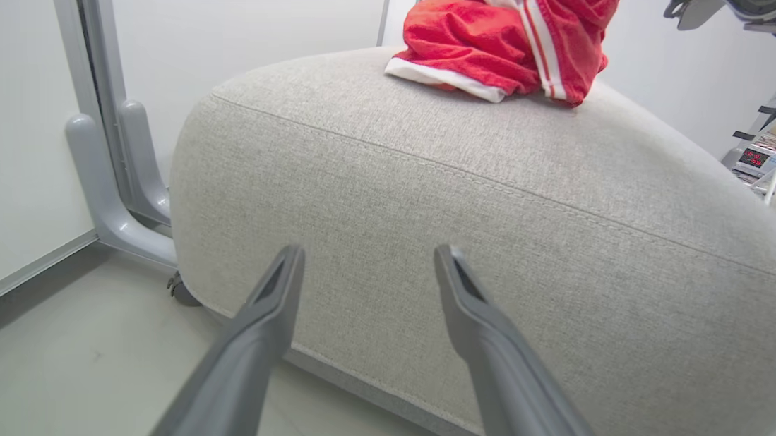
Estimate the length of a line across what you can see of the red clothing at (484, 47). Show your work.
True size ≈ 17.1 cm
Edges: (406, 47), (601, 47)
Apparent size = 601 - 406 = 195 px
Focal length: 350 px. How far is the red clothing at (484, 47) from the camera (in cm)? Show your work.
Distance from the camera = focal length * true size / apparent size = 350 * 17.1 / 195 = 30.7 cm
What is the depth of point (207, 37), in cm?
57.4
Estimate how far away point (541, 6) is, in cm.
28.0
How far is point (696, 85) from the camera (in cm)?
104.9
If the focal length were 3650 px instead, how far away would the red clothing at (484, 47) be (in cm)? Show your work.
Distance from the camera = focal length * true size / apparent size = 3650 * 17.1 / 195 = 320.1 cm
